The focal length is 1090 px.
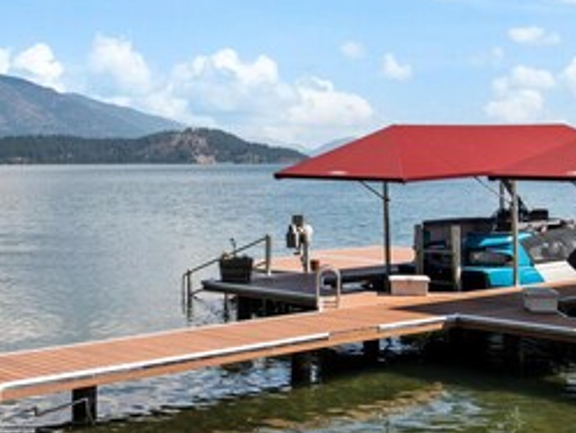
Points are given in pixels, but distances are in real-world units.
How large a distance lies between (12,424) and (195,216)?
58.8 meters

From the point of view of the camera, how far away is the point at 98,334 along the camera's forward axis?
2300cm

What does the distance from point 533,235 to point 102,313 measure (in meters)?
10.2

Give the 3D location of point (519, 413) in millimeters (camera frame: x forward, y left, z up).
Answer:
(16247, -3419, -2912)

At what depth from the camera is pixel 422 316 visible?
1987cm

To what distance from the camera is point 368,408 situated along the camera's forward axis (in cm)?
1655

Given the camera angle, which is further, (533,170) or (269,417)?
(533,170)

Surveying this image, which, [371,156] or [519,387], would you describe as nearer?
[519,387]

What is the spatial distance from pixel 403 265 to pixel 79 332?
7.85 metres

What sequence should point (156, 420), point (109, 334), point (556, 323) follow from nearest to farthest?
1. point (156, 420)
2. point (556, 323)
3. point (109, 334)

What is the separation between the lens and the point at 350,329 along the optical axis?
18567mm

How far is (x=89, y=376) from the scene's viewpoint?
15.0 metres

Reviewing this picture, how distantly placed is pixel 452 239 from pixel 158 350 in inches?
349

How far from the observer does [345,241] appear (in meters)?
51.0

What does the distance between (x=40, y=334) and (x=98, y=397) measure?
6.43 m

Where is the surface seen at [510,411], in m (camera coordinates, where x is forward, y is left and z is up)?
(16.40, -3.31, -2.91)

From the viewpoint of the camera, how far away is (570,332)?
1801 cm

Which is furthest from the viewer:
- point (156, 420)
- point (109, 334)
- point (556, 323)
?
point (109, 334)

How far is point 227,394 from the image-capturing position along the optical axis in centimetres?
1743

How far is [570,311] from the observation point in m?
22.7

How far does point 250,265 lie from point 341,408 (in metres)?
8.25

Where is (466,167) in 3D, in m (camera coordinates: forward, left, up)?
(23.49, -3.82, 1.04)

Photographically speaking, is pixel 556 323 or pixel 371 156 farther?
pixel 371 156
